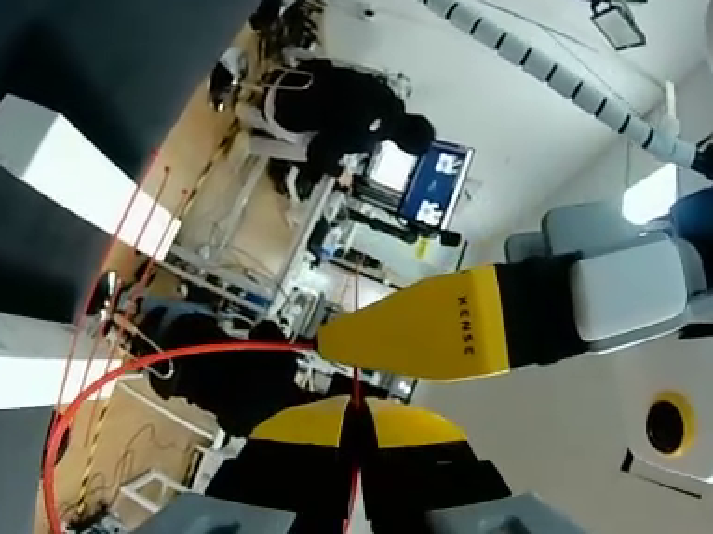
What distance is the spot at (x=248, y=147) from the camera at (m)? Number only. -> 2.19
Check: the spot at (x=67, y=125) nearer than 0.2 meters to camera? Answer yes or no. -> no
how far away is the spot at (x=237, y=40) from the spot at (x=287, y=198)
Use m. Number only. -> 2.07
Where along the depth axis is the spot at (x=49, y=376), counting from the camera (m)? Number only. -> 0.31
Could you estimate how far the spot at (x=237, y=40) is from the camera (m)? Number only. -> 1.80
